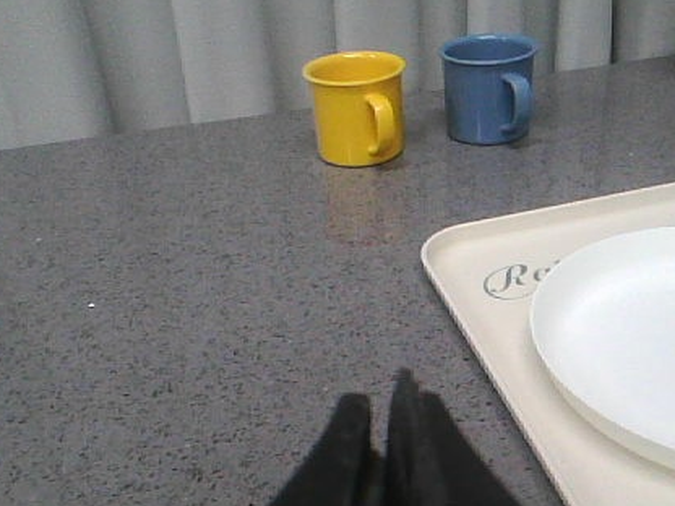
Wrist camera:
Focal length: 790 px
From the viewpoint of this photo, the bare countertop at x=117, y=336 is 43 cm away.
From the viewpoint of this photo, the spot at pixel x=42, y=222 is 57 cm away.
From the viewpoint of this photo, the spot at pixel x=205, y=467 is 34 cm away.
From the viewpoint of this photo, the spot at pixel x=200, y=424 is 36 cm away.
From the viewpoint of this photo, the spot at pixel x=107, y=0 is 68 cm away.
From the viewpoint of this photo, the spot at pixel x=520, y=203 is 53 cm away.
